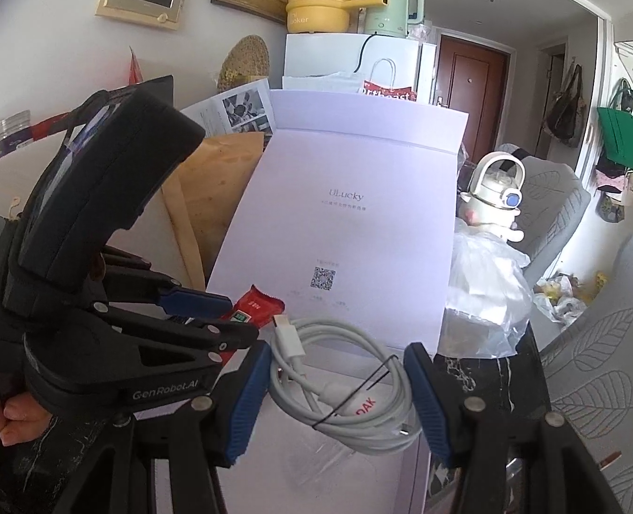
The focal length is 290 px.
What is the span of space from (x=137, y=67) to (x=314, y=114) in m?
0.364

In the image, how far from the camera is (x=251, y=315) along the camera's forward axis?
7.70 inches

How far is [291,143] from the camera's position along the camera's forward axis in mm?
326

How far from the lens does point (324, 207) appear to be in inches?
11.28

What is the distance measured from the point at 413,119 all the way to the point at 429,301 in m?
0.195

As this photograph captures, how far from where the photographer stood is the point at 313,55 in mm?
820

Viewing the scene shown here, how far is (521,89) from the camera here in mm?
2276

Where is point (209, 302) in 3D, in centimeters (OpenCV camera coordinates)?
(-7.2, 3.0, 18.3)

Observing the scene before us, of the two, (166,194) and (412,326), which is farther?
(166,194)

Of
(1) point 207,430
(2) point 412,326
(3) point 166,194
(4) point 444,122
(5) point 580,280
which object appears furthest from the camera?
(5) point 580,280

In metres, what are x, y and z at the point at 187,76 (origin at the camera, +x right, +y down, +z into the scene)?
(-0.332, -0.456, 0.575)

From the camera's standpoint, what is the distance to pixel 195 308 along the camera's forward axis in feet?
0.576

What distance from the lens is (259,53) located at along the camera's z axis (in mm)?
591

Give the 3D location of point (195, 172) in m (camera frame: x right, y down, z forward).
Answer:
(-0.137, -0.095, 0.297)

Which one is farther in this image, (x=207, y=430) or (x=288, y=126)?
(x=288, y=126)

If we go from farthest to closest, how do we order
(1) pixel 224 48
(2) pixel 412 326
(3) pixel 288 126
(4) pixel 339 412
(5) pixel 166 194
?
(1) pixel 224 48, (3) pixel 288 126, (5) pixel 166 194, (2) pixel 412 326, (4) pixel 339 412

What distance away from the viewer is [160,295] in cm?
15.3

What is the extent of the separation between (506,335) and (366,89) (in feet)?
2.788

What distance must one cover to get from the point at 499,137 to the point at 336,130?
3.752 meters

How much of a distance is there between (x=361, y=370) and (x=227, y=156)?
270 millimetres

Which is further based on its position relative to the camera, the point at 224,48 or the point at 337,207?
the point at 224,48

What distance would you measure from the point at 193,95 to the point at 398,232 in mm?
669

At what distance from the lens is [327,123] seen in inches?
12.50
